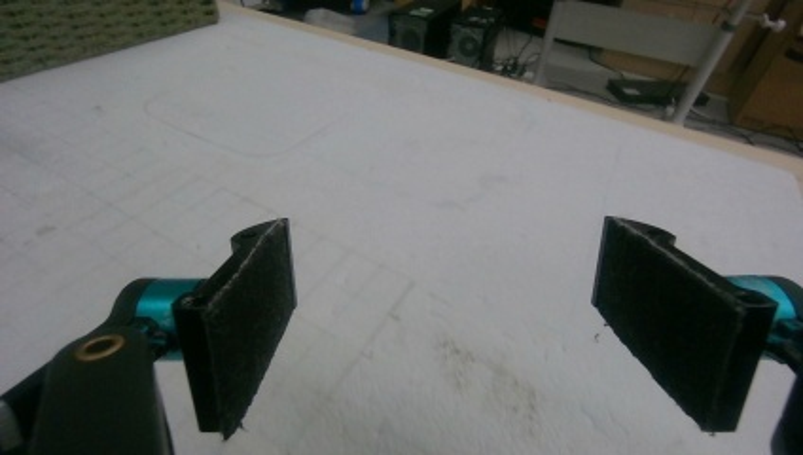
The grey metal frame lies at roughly 151 centimeters from the camera.
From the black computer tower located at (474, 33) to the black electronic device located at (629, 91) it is 89 centimeters.
